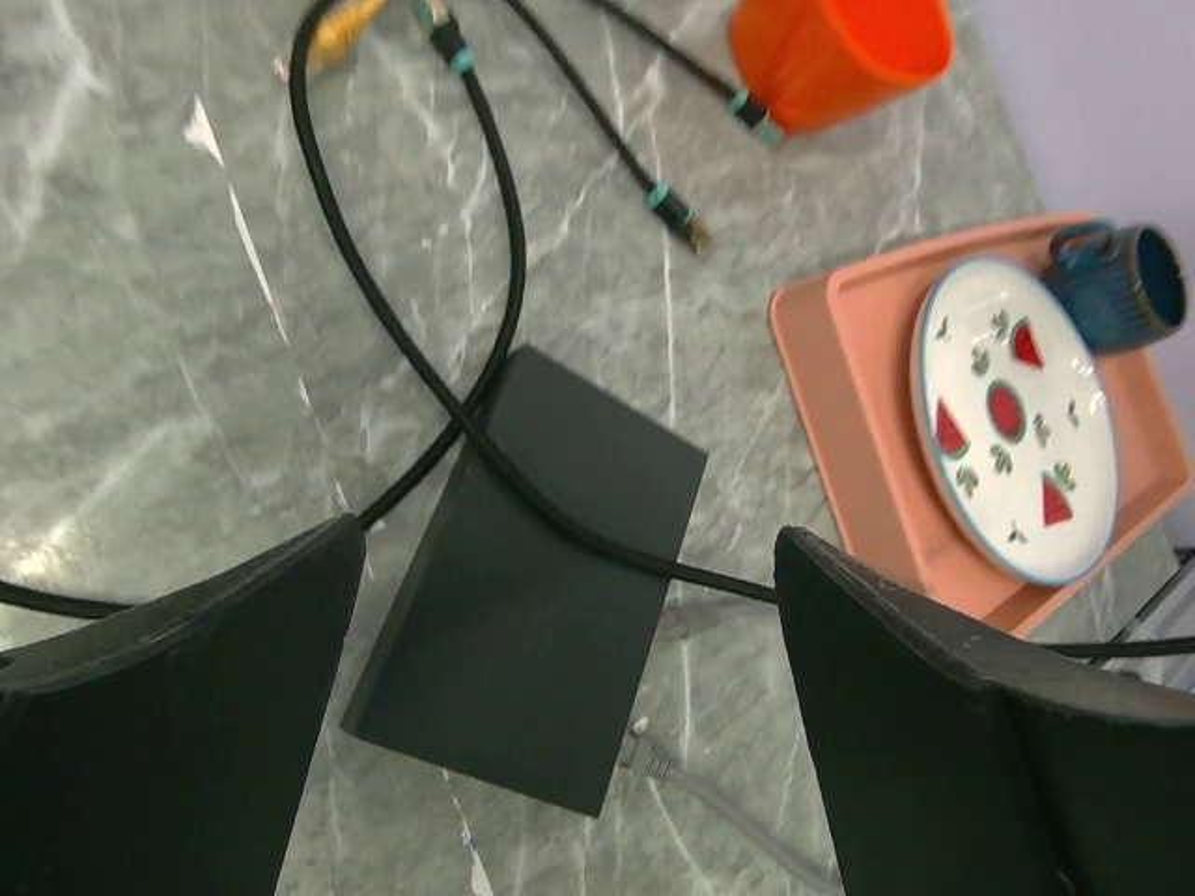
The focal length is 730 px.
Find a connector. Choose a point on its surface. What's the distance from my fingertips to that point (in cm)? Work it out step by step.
Where the fingertips would meet: at (565, 539), depth ≈ 14.9 cm
Connector: at (665, 204), depth ≈ 37.2 cm
Forward = object depth − fingertip depth = 37.2 − 14.9 = 22.3 cm
Right of the fingertips ≈ 4.2 cm
Down from the fingertips ≈ -14.4 cm
Distance = √(forward² + right² + down²) = √(22.3² + 4.2² + (-14.4)²) = 26.9 cm
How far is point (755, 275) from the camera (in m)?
0.41
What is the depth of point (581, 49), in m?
0.38
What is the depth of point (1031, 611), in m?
0.42
